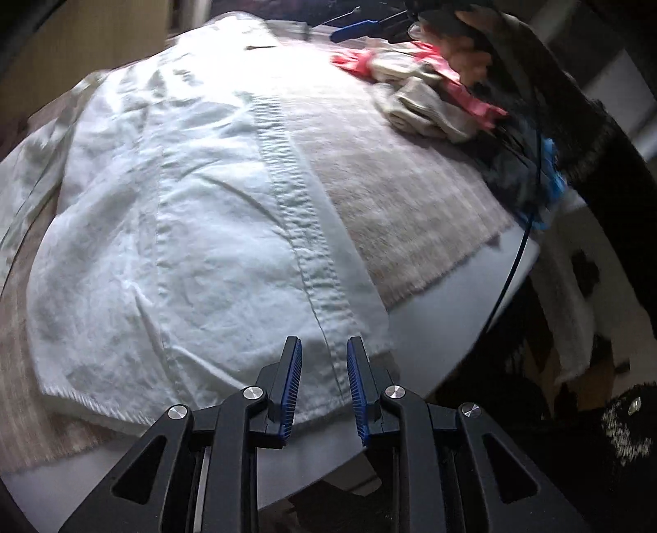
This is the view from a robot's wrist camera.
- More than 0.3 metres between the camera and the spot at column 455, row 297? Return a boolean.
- false
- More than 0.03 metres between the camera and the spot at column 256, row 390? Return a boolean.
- true
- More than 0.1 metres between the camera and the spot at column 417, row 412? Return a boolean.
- false
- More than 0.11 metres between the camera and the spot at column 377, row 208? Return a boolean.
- true
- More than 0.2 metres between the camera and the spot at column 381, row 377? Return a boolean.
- false
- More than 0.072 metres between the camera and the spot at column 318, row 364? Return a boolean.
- true
